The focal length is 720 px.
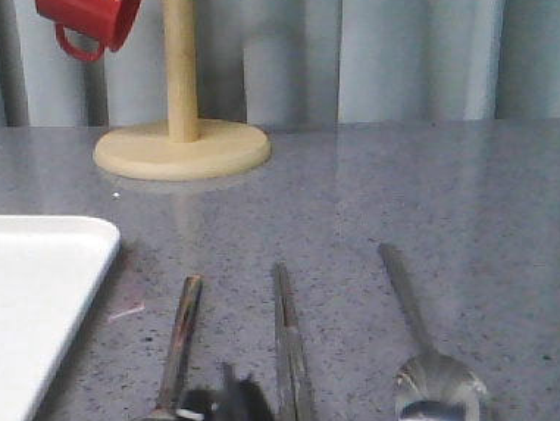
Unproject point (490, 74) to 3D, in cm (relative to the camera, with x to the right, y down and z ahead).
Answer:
(19.0, -12.3, 69.1)

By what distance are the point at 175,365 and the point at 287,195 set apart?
0.233 metres

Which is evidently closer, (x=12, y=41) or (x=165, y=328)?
(x=165, y=328)

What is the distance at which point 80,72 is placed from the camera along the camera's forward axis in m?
0.688

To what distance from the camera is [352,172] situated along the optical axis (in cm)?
56.7

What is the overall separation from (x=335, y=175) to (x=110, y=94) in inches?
9.94

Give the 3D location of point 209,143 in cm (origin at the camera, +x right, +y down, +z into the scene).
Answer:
(-5.9, -5.6, 60.3)

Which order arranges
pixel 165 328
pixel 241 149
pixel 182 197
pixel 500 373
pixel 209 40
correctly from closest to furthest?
pixel 500 373, pixel 165 328, pixel 182 197, pixel 241 149, pixel 209 40

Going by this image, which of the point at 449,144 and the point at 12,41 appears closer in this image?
the point at 449,144

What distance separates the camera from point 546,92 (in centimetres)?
70.9

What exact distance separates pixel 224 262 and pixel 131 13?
0.877 ft

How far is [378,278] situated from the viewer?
1.295ft

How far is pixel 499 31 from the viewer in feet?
2.219

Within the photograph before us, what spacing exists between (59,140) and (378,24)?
0.308 meters

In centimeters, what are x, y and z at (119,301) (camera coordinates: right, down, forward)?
(-8.3, 4.7, 36.8)

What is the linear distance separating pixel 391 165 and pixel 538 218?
139 millimetres

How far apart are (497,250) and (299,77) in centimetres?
32.0

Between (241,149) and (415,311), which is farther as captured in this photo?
(241,149)

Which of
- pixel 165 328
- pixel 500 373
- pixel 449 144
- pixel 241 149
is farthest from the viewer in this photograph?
pixel 449 144

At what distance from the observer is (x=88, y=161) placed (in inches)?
23.59

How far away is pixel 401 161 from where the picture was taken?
59.5 centimetres

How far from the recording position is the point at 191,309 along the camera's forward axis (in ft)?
1.172

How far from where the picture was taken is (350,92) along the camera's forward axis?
692 millimetres
